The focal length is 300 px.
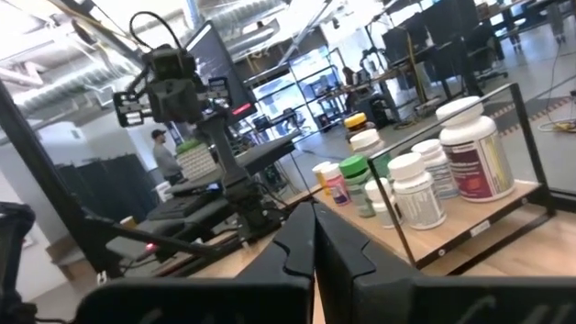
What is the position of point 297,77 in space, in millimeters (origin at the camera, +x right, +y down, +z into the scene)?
(168, -1473, 5200)

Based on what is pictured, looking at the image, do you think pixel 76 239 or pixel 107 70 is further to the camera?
pixel 107 70

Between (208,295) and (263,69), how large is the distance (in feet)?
18.029

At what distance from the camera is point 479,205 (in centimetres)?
38.4

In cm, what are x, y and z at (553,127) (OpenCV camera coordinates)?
(219.3, -28.8, 244.1)

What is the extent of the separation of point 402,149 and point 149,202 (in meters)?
4.929

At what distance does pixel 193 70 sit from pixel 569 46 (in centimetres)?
556.6

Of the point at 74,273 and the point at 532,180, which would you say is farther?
the point at 74,273

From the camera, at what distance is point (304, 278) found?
0.185 ft

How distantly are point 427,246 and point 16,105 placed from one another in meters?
0.825

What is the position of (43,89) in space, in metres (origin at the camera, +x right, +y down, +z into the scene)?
(-3.258, -0.966, 3.913)

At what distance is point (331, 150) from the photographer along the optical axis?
4486 millimetres

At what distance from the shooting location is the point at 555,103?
2.860 m

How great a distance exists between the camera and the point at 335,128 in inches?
207.29

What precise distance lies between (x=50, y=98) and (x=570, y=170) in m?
5.644

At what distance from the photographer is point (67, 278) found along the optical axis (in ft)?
14.550

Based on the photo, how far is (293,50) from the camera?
5.231m

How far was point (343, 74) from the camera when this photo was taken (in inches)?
199.42

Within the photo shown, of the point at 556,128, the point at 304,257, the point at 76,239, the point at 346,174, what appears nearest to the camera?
the point at 304,257

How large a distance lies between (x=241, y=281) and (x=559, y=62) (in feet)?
17.542

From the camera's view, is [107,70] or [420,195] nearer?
[420,195]

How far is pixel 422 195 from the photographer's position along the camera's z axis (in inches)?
14.86

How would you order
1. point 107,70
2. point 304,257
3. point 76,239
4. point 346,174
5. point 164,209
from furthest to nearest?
point 107,70
point 164,209
point 76,239
point 346,174
point 304,257
